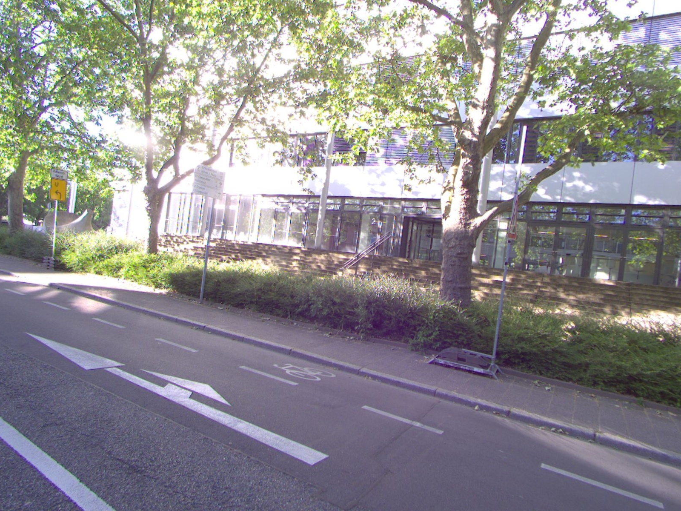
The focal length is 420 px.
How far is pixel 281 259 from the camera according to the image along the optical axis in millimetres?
19531

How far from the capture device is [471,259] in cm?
874

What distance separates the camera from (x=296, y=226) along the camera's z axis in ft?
101

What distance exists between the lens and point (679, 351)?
7.19 meters

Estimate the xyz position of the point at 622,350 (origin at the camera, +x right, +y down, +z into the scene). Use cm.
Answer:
(476, 155, 723)

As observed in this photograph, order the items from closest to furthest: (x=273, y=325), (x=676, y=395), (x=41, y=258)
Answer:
(x=676, y=395) → (x=273, y=325) → (x=41, y=258)

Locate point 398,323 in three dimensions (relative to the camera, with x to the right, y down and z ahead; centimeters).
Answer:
(118, 135, 859)

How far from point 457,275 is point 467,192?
1663 millimetres

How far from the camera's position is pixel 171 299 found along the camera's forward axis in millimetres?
11463

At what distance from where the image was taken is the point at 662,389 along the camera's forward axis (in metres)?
6.49

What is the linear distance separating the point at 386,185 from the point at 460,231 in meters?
14.8

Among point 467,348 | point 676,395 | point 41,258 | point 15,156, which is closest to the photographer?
point 676,395

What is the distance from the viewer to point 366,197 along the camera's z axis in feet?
77.7

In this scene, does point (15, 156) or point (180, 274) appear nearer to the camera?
point (180, 274)

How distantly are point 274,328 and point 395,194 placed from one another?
15.2 metres

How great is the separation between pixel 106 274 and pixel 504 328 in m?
12.3

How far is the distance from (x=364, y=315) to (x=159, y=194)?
8797 mm

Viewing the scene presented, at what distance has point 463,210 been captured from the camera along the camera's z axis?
8.76 meters

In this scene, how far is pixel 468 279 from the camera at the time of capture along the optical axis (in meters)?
8.68

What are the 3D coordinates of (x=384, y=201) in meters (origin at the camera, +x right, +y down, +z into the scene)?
(2.42, -2.86, 23.48)

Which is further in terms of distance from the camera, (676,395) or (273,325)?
(273,325)

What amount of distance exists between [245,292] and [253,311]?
1.74ft

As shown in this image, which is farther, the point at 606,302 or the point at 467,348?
the point at 606,302
